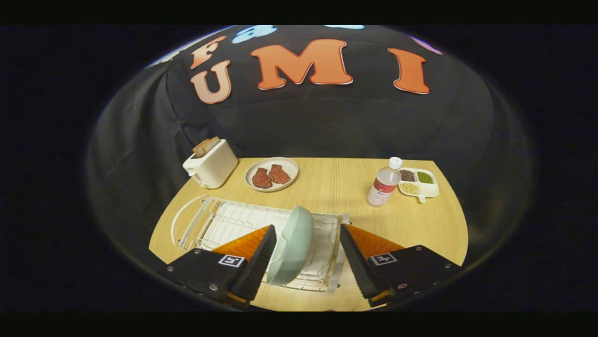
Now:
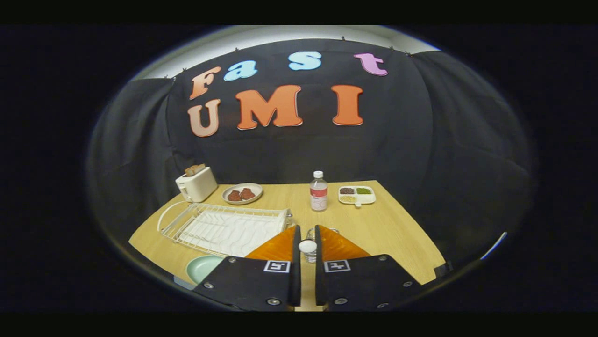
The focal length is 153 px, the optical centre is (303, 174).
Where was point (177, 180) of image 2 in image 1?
[185, 165]
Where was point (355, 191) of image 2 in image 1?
[416, 176]
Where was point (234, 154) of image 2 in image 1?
[256, 116]
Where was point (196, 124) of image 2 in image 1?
[203, 91]
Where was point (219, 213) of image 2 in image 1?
[242, 207]
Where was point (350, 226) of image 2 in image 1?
[410, 231]
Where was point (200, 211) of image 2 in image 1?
[219, 204]
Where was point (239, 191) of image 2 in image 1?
[267, 169]
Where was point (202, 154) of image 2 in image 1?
[215, 122]
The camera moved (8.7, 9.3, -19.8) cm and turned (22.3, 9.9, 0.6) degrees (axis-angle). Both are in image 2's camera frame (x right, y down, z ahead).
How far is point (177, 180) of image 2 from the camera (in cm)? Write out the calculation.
In image 1: (185, 165)
Lens distortion: too large to triangulate
Depth ≈ 55.2 cm
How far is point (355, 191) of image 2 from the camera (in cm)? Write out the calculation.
In image 1: (416, 176)
Lens distortion: too large to triangulate
Depth ≈ 65.3 cm
